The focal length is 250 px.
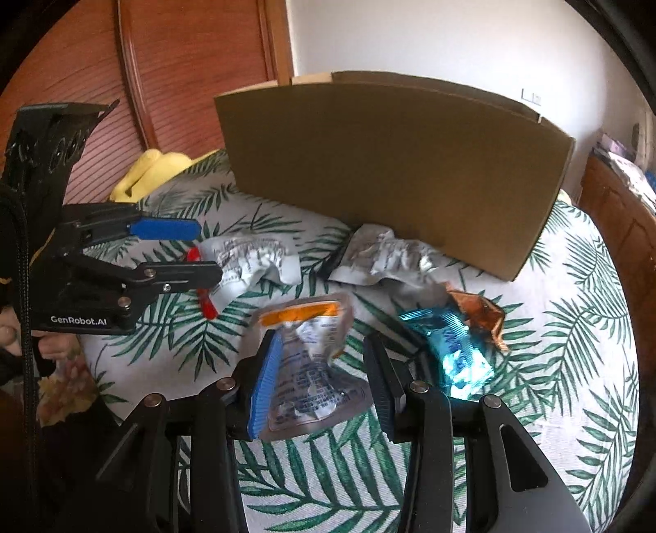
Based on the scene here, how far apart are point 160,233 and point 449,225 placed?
0.219m

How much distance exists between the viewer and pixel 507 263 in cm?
14.9

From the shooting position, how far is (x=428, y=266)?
0.507 feet

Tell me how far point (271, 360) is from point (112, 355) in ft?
0.480

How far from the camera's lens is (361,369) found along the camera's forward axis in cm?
13.1

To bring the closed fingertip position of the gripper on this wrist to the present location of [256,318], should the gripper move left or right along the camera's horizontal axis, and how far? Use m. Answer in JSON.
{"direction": "left", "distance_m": 0.043}

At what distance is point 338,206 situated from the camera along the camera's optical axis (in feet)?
0.695

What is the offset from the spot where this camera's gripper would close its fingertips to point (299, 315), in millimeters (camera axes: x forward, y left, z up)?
(7, 13, 13)

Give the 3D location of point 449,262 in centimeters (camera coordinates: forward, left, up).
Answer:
(17.8, -9.9, 0.7)

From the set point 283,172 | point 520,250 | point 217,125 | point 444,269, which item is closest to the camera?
point 520,250

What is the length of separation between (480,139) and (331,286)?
5.35 inches

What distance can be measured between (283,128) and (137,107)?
0.785 m

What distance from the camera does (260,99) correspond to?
0.551 ft

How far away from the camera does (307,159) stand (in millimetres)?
193

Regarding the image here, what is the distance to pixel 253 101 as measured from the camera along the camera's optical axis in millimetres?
174

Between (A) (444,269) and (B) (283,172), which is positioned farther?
(B) (283,172)

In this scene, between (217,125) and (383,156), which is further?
(217,125)

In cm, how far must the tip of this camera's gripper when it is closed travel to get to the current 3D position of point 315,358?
1.6

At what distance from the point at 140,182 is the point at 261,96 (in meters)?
0.610

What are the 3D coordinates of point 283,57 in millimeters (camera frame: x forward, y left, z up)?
(1479, 301, 1744)

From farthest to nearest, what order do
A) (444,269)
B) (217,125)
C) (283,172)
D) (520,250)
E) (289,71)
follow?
(289,71) > (217,125) > (283,172) > (444,269) > (520,250)

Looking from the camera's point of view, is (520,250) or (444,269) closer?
(520,250)

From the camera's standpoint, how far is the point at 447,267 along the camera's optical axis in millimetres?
175

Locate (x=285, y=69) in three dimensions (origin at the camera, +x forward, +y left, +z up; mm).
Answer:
(1569, 292, 1675)

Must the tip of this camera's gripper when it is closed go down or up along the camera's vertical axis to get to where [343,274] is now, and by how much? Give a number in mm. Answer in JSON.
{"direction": "up", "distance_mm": 35}

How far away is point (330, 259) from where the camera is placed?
0.191 m

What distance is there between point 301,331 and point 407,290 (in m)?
0.080
